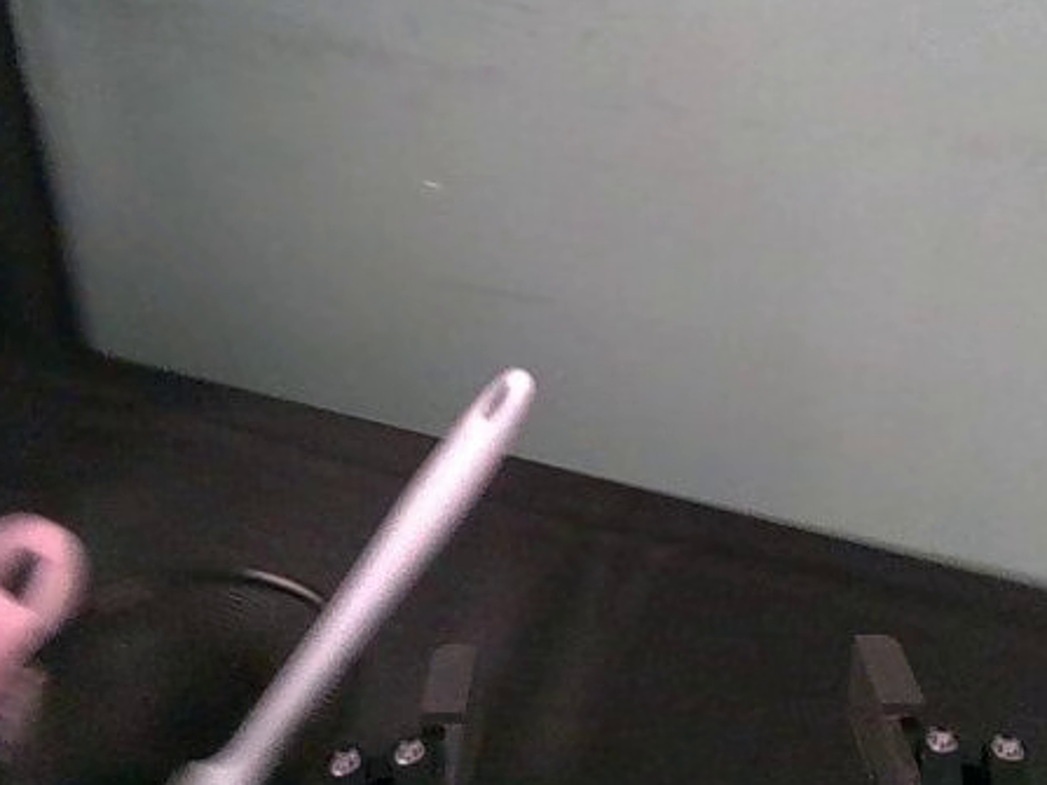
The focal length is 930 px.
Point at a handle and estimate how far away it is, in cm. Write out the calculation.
Position in the image: (33, 561)
Endpoints: (2, 590), (57, 525)
Size in pixels = √((57 - 2)² + (590 - 525)²) = 85 px
True size ≈ 3.1 cm
Distance = focal length · true size / size in pixels = 930 · 3.1 / 85 = 33.9 cm
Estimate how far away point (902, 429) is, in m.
0.767
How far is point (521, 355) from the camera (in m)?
0.845
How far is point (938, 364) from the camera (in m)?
0.735
